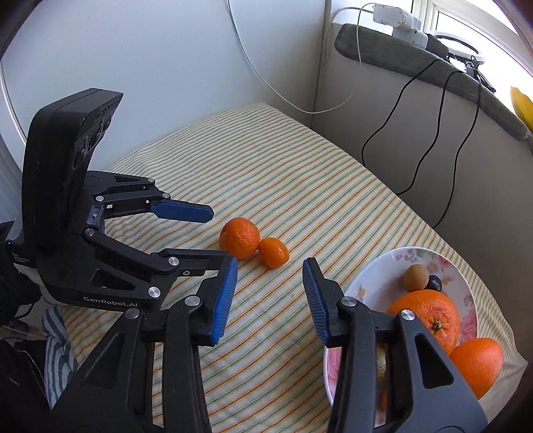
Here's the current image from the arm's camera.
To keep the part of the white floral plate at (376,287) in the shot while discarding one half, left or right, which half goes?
left
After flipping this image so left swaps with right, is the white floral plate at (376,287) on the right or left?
left
